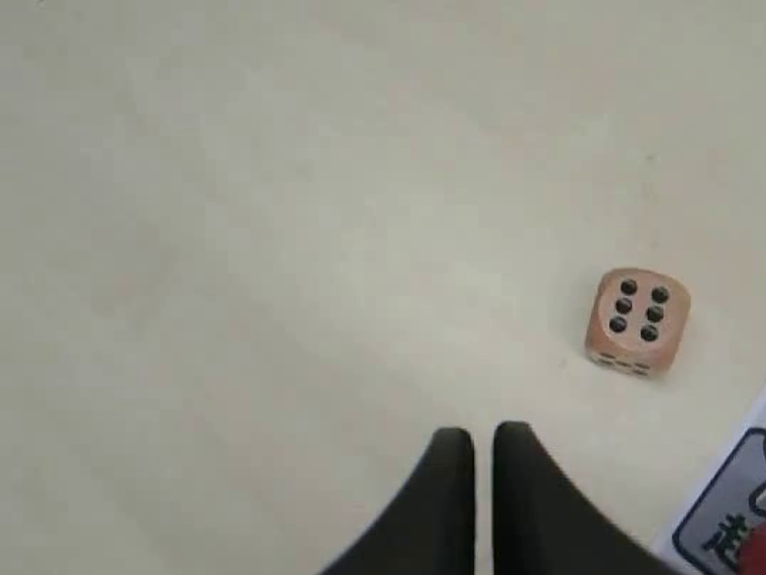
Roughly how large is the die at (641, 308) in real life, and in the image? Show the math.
True span: about 3.4 cm
Endpoints: (624, 370), (651, 273)
Span in pixels = sqrt((651 - 624)^2 + (370 - 273)^2) = 101 px
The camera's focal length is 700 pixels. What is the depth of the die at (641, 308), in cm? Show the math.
Distance from the camera = focal length * true span / span in pixels = 700 * 3.4 / 101 = 23.6 cm
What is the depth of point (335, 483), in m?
0.256
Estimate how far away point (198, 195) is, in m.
0.299
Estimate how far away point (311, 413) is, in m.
0.264
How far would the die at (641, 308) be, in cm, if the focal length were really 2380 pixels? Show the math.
Distance from the camera = focal length * true span / span in pixels = 2380 * 3.4 / 101 = 80.1 cm
